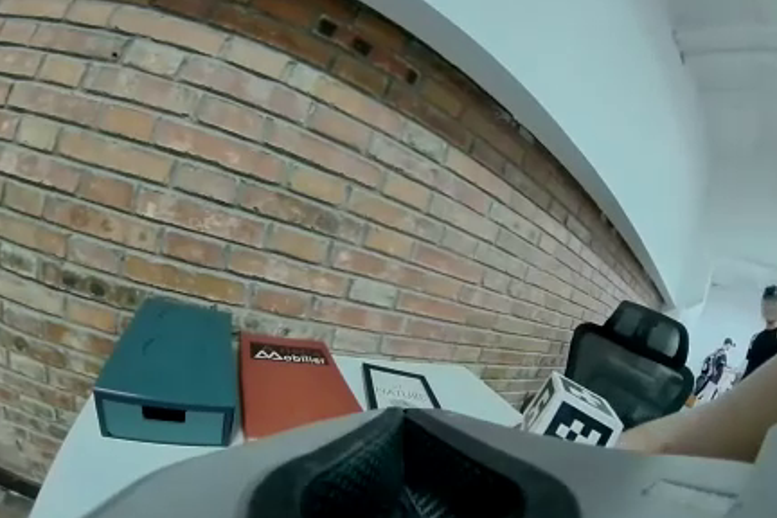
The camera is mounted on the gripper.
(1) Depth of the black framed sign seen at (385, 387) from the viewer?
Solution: 51.7 centimeters
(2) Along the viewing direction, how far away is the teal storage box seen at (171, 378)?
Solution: 24.2 centimeters
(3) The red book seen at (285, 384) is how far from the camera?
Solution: 37.2 centimeters
